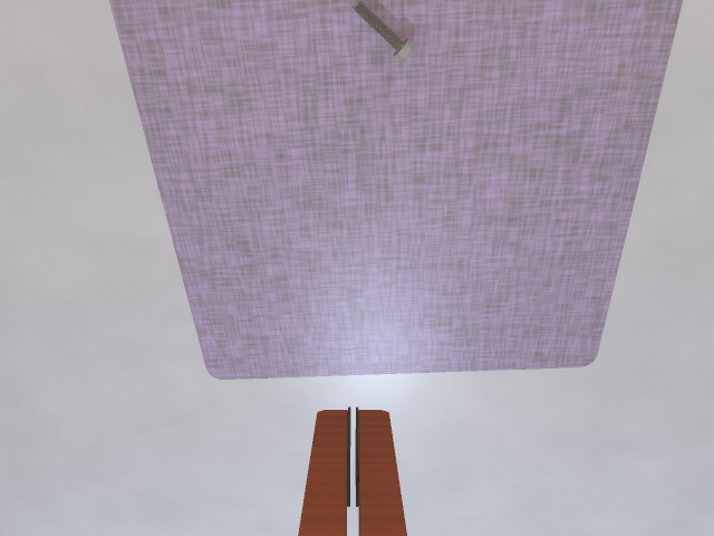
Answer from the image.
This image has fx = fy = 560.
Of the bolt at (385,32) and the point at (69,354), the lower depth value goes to the bolt at (385,32).
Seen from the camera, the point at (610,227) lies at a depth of 29.7 cm.
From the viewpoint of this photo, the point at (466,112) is 26.4 cm away.
